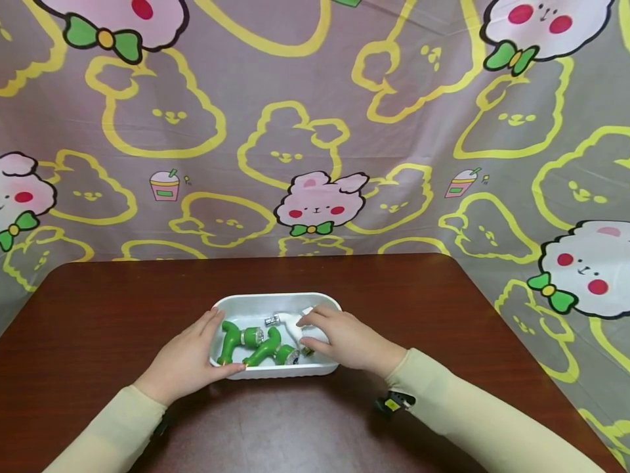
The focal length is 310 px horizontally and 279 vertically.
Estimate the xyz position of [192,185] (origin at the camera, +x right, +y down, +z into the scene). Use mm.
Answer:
(-244, -113, 592)

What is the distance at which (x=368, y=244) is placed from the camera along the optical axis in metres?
0.798

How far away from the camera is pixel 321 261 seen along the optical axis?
0.796 meters

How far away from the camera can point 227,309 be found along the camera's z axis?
0.580 meters

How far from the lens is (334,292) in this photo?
0.698 meters

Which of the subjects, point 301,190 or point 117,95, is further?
point 301,190

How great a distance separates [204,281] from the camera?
69.0 cm

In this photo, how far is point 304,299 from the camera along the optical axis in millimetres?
630

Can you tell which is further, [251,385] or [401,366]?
[251,385]

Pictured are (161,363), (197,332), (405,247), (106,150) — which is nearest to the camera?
(161,363)

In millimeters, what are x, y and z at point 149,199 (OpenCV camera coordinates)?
(-340, -84, 601)

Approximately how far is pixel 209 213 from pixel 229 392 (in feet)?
1.256

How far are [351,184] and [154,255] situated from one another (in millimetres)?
503

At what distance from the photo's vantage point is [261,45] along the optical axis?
427mm

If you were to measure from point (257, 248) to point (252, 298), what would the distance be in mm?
175

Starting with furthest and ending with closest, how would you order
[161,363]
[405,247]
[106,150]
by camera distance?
1. [405,247]
2. [106,150]
3. [161,363]

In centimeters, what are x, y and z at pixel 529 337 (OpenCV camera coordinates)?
(39.7, 20.9, 62.6)

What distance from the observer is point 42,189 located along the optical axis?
551mm

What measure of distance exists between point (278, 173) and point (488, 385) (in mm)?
538

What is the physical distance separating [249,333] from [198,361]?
12.8 centimetres

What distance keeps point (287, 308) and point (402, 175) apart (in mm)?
380

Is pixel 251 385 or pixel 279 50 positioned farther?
pixel 251 385

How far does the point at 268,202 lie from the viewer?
64.2cm
